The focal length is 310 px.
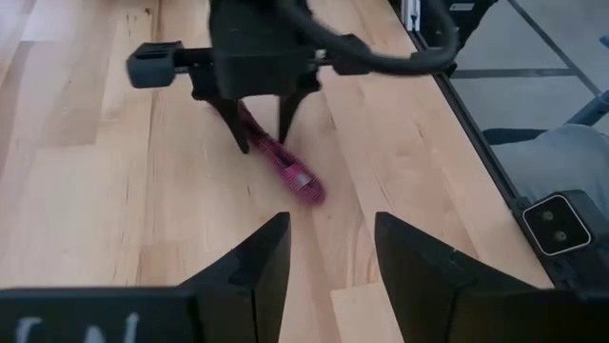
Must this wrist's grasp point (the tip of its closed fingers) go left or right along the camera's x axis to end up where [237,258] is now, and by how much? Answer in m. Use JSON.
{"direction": "left", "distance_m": 0.026}

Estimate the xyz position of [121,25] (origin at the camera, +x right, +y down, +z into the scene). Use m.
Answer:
(-0.225, -0.180, 0.369)

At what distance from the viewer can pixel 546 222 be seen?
0.265m

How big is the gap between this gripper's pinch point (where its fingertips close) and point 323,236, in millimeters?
156

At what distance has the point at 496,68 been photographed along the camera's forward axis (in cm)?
167.6

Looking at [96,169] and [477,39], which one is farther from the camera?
[477,39]

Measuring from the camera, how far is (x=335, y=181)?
29.2cm

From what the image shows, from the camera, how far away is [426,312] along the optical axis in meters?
0.071

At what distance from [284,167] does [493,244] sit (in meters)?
0.203

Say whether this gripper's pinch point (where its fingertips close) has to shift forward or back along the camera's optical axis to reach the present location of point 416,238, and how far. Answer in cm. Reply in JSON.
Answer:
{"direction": "back", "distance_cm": 2.6}

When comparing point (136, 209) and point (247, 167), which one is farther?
point (247, 167)

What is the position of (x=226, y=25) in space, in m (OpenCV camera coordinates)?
(-0.048, -0.088, 0.182)

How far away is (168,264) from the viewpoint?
0.235 metres

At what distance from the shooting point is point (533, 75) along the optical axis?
1.683 m

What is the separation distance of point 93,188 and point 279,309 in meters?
0.247

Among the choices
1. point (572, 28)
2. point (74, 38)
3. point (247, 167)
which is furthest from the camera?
point (572, 28)

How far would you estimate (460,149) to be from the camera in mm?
334

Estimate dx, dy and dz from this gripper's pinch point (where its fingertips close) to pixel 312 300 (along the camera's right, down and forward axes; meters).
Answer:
(-0.006, 0.077, 0.124)

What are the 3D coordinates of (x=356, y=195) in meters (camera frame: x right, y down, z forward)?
(0.046, 0.020, 0.287)

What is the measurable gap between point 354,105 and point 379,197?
11.7cm

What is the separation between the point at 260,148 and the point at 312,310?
0.492 feet

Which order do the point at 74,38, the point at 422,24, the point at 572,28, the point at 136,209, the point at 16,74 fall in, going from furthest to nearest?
the point at 572,28
the point at 422,24
the point at 74,38
the point at 16,74
the point at 136,209

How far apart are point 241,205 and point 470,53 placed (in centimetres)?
188.1

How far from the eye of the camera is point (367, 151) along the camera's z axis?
316mm

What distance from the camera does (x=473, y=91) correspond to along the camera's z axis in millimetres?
1544

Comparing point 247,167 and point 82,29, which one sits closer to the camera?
point 247,167

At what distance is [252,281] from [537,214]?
302mm
